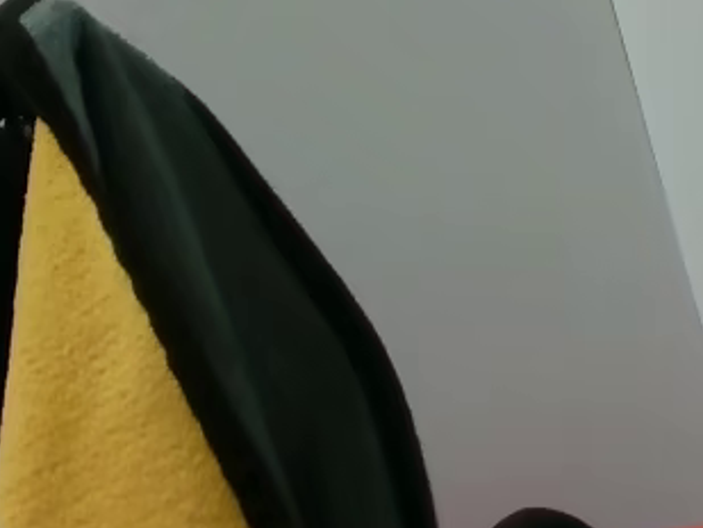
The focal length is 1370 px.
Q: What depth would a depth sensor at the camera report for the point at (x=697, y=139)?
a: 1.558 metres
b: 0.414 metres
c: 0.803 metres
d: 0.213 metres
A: c
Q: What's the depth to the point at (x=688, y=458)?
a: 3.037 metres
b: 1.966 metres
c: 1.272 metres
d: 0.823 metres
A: d
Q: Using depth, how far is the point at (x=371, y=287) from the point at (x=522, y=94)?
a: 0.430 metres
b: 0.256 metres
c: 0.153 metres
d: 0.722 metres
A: c
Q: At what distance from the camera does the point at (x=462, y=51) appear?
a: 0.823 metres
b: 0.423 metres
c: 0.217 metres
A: a
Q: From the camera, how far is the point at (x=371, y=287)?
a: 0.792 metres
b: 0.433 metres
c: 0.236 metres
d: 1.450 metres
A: a
